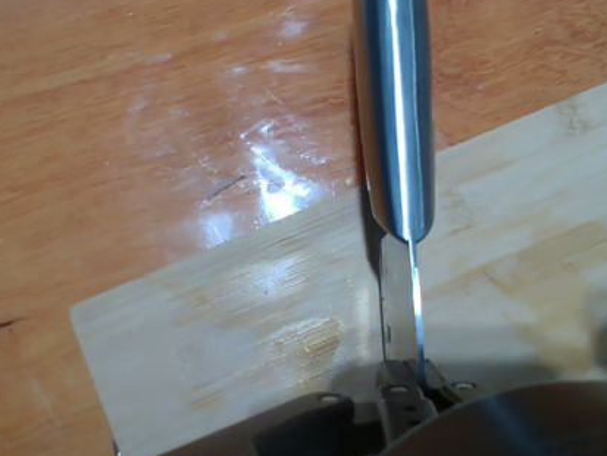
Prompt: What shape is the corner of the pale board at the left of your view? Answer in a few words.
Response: A slightly rounded right angle

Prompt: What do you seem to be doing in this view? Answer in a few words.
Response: Gripping a knife over a cutting board

Prompt: Depth to the point at [44, 302], please.
Response: Maybe 30.4 cm.

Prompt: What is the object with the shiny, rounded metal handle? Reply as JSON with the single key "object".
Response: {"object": "knife"}

